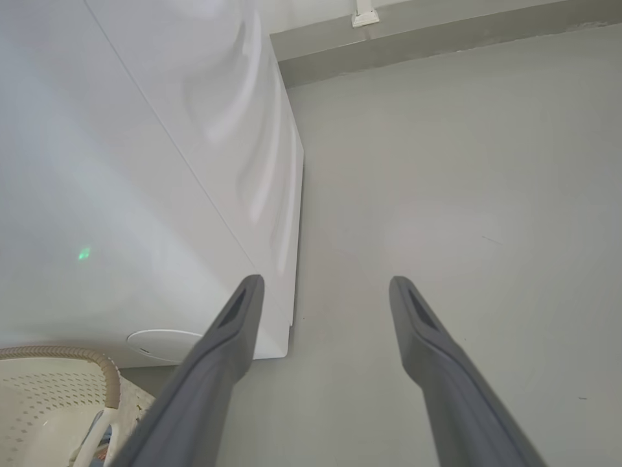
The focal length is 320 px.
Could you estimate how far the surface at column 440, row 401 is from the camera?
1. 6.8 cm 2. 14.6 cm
1.
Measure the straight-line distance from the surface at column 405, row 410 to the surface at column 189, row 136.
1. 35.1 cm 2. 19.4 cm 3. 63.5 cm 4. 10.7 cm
1.
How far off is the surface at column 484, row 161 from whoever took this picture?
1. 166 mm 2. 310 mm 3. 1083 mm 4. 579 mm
4.
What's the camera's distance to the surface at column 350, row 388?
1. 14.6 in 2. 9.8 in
1.
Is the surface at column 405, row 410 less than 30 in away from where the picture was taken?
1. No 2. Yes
2.
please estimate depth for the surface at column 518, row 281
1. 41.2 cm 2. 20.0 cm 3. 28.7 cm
1.
